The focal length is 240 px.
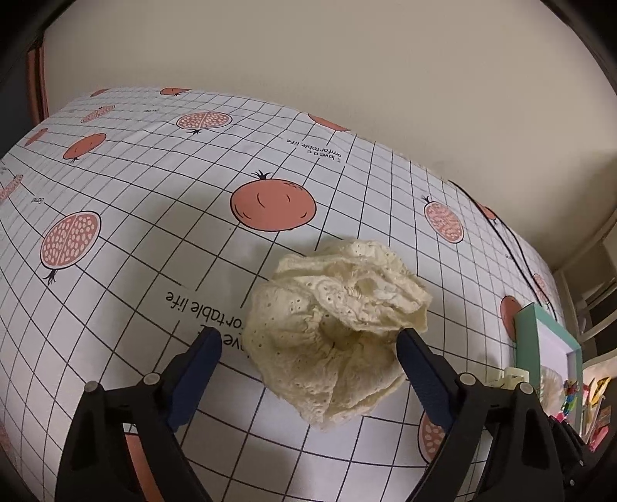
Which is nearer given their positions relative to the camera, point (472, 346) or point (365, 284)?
point (365, 284)

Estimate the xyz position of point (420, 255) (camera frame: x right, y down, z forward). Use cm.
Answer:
(10.3, -0.9, 19.8)

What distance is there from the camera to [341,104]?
310 mm

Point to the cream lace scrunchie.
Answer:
(335, 329)

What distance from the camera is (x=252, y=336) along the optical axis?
4.14 inches

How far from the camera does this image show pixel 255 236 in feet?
0.534

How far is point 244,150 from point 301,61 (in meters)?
0.211

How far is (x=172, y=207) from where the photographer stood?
15.8 cm

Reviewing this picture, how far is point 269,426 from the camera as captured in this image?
100 millimetres

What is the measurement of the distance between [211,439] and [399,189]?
0.283m

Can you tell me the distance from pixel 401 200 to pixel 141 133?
322mm

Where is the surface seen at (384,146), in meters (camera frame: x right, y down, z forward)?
(0.116, -0.179, 0.310)

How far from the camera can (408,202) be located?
0.240 metres

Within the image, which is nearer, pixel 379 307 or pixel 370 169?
pixel 379 307

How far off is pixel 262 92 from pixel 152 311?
38.0 centimetres

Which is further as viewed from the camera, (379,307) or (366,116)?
(366,116)

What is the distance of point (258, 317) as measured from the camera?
107 mm

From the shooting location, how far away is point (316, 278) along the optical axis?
0.364 ft
